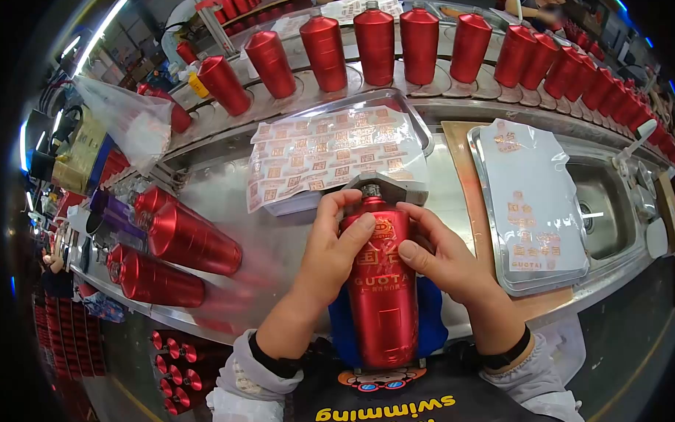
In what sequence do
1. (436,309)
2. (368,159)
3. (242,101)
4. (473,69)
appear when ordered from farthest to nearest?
(242,101) → (473,69) → (368,159) → (436,309)

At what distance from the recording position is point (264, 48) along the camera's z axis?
386 mm

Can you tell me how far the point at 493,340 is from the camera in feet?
0.608

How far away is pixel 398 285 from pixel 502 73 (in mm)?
610

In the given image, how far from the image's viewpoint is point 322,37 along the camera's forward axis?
35.9 centimetres

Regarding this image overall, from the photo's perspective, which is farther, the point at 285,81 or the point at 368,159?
the point at 285,81

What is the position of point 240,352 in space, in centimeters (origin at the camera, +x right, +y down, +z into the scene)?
(-12.3, 17.1, 22.0)

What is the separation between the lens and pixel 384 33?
13.65 inches

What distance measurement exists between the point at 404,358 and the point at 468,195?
294mm

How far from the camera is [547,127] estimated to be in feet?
1.237

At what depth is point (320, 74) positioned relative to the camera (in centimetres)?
45.7

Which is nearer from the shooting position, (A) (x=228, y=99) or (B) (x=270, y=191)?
(B) (x=270, y=191)

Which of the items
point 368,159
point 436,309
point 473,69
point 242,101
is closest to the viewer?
point 436,309

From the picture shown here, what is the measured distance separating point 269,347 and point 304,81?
0.597 meters

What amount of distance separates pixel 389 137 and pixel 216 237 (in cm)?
34.3

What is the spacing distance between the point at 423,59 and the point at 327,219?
438 millimetres

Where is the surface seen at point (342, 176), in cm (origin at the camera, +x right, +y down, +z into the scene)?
(0.7, -5.1, 33.7)

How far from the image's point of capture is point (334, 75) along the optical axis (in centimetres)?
46.1

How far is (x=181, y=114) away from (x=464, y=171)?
828mm

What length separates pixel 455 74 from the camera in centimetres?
43.6

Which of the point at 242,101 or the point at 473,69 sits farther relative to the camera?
the point at 242,101

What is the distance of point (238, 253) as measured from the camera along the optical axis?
0.388 meters

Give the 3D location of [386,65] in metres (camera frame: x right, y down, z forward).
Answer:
(0.104, -0.334, 0.429)
